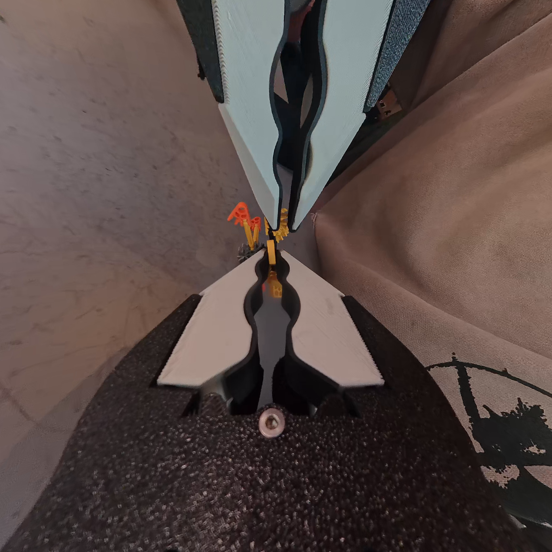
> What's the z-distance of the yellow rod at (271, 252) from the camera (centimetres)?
About 13.0 cm.
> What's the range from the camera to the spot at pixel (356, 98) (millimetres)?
About 97 mm.
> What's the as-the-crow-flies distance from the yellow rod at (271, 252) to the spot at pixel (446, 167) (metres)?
About 0.215 m.
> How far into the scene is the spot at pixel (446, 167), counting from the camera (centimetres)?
About 22.6 cm.
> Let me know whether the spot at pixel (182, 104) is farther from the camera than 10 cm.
Yep.
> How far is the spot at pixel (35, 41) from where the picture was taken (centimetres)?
About 13.5 cm.
